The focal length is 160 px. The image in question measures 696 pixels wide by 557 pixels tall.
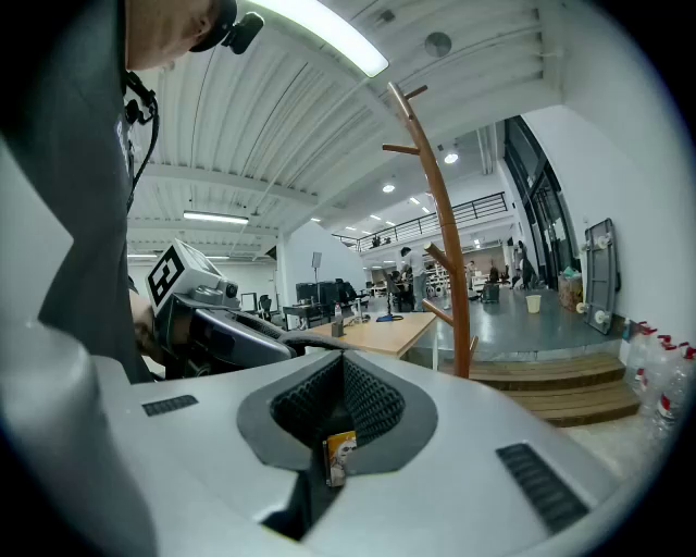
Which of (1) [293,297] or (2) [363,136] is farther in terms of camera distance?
(1) [293,297]

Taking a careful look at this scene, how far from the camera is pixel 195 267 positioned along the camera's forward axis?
0.14 meters

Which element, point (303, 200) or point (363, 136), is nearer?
point (363, 136)

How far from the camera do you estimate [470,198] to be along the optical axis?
4686mm

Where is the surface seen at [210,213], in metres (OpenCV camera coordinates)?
(-2.341, -1.040, 2.215)

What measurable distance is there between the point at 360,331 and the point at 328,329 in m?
0.32

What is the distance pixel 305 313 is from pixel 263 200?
222.9 cm

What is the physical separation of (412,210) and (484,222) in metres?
2.65

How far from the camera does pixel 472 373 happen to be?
1.20 meters

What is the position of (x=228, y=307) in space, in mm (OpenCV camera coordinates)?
(-148, 40, 176)

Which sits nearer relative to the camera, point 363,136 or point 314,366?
point 314,366

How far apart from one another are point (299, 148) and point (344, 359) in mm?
2346

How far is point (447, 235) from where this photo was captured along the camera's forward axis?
0.30 m

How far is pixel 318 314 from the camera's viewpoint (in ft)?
10.08

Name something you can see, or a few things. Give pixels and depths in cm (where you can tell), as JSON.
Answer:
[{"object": "wooden coat rack", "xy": [448, 240], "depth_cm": 29.5}, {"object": "small yellow tag", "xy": [339, 456]}]

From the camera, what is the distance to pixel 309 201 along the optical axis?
282.6cm

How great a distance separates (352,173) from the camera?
2.26 m

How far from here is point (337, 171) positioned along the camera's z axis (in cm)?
229.9
